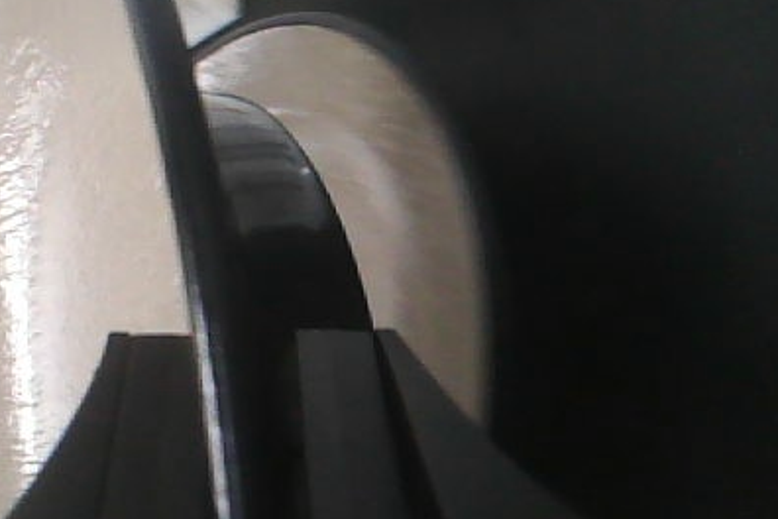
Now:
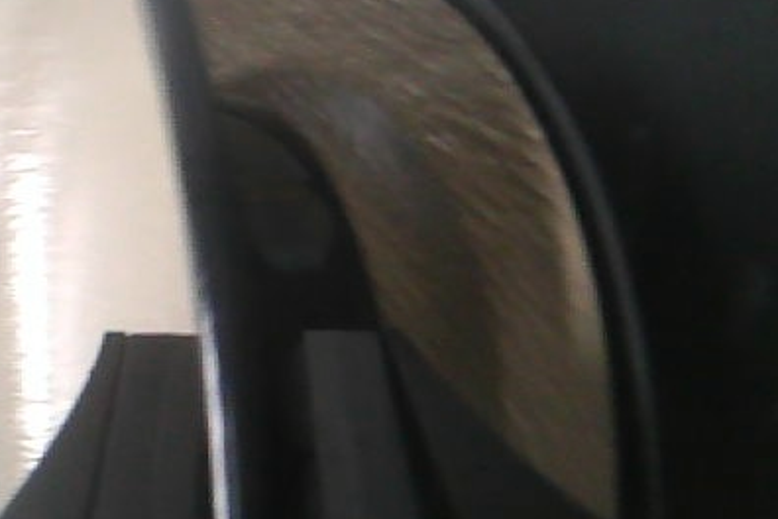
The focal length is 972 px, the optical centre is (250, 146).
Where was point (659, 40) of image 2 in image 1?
[525, 86]
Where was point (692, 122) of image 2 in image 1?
[545, 140]
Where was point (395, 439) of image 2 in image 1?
on the gripper
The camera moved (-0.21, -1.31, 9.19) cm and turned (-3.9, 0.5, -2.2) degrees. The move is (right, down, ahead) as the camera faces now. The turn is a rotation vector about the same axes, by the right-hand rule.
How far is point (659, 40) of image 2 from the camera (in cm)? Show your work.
Match in image 1: (525, 86)
Lens distortion: small
Without the rotation = (525, 86) rotated by (3.9, -0.5, 2.2) degrees = (521, 30)
Shift in x = 521 - 659 = -138 px
Pixels from centre = 521 - 250 = 271 px
Depth = (focal length * move right - pixels from centre * move ahead) / shift = (972 * (-0.21) - 271 * 9.19) / (-138) = (-204.12 - 2490.49) / (-138) = -2694.61 / (-138) = 19.5 cm
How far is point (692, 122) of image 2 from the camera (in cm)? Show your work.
Match in image 1: (545, 140)
Lens distortion: small
Without the rotation = (545, 140) rotated by (3.9, -0.5, 2.2) degrees = (538, 85)
Shift in x = 538 - 692 = -154 px
Pixels from centre = 538 - 250 = 288 px
Depth = (focal length * move right - pixels from centre * move ahead) / shift = (972 * (-0.21) - 288 * 9.19) / (-154) = (-204.12 - 2646.72) / (-154) = -2850.84 / (-154) = 18.5 cm
